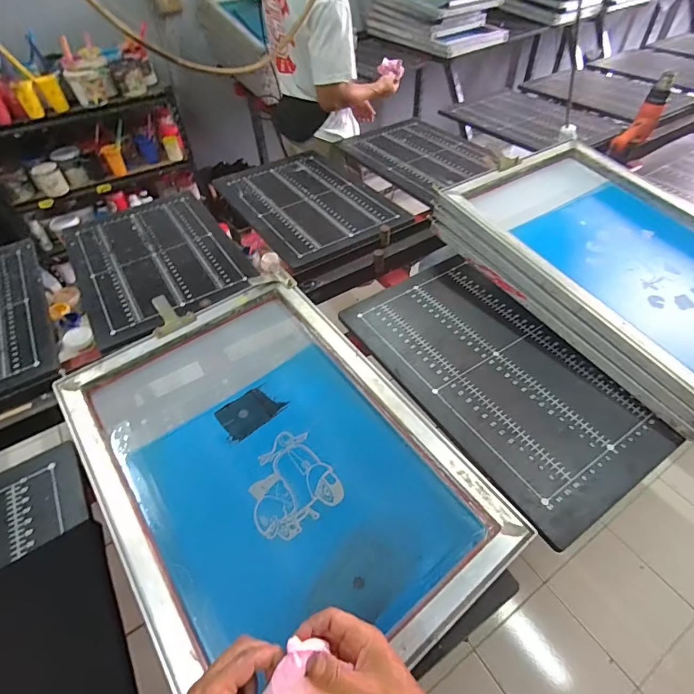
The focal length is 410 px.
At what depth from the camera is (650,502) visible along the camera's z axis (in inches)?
57.40

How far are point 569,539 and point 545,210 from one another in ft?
2.458

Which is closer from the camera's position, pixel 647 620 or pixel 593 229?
pixel 593 229

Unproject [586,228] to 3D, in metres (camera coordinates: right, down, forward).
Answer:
(0.553, -0.274, 0.947)

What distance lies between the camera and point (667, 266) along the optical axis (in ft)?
2.820

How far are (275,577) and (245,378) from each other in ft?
1.241

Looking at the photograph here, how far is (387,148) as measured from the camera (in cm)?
157.7

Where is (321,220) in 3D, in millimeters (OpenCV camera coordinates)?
(-77, -377, 1225)

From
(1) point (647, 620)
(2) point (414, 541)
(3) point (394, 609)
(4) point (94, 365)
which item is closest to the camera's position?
(3) point (394, 609)

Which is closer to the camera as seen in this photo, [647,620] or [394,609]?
[394,609]

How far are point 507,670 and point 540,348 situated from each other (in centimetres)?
99.1

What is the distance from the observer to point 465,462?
635 mm

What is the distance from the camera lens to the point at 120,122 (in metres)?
2.055

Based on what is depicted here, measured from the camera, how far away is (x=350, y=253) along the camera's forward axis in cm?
106.9

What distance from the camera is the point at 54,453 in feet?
2.386

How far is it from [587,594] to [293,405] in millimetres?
1240

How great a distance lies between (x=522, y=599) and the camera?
1365 millimetres

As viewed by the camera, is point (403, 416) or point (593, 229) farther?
point (593, 229)

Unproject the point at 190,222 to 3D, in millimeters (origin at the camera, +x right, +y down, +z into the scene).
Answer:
(-485, -384, 1264)

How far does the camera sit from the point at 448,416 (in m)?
0.736

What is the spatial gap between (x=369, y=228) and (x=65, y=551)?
983 mm

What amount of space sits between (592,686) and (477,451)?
1054 millimetres

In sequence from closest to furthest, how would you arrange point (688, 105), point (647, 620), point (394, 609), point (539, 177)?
point (394, 609)
point (539, 177)
point (647, 620)
point (688, 105)
